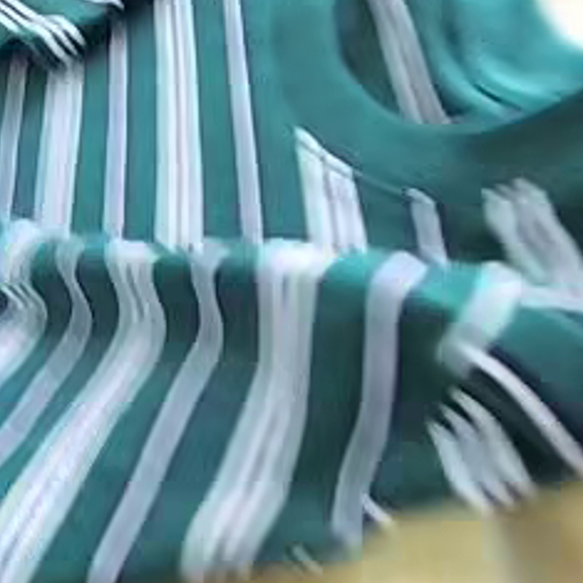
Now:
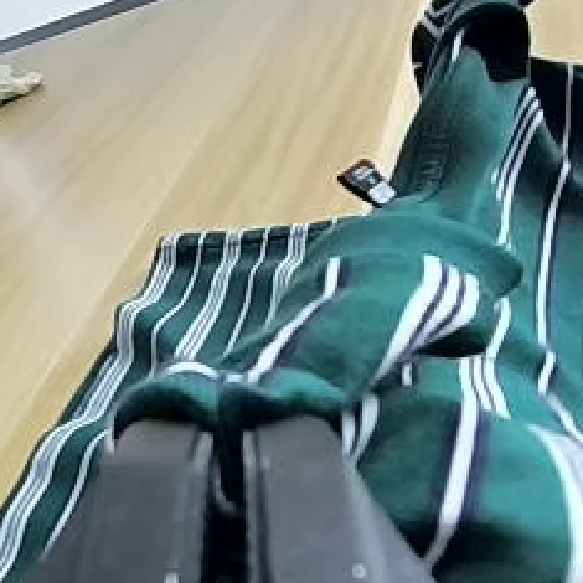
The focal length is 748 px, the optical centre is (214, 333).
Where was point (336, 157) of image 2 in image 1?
out of view
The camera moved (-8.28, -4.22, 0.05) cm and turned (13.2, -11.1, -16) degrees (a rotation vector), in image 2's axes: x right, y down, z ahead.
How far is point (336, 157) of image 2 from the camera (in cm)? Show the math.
Match in image 1: out of view, so can't triangulate
Estimated depth: about 39.3 cm
